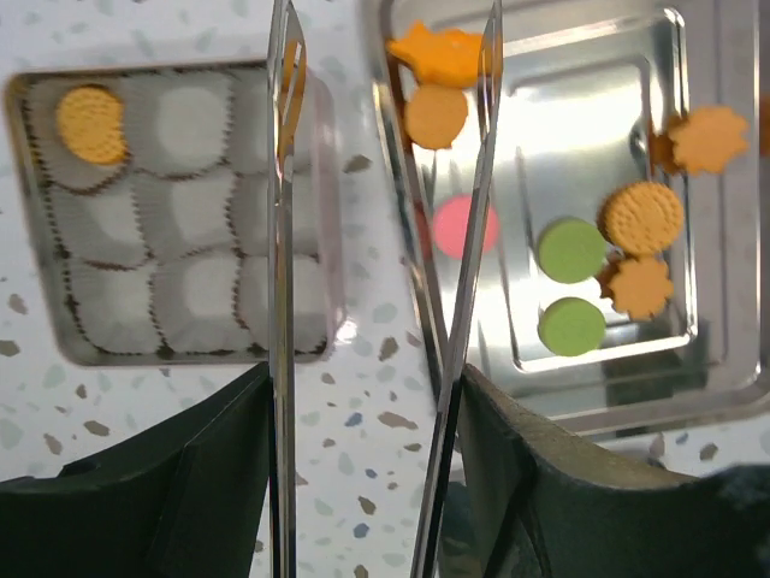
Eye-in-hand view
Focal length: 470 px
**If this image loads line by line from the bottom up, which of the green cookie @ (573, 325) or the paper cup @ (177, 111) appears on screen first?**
the green cookie

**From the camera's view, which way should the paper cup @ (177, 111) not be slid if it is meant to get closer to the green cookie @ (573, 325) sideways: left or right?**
left

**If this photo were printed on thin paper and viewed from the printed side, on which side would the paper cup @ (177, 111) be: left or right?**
left

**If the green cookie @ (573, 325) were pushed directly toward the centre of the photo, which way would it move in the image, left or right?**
left

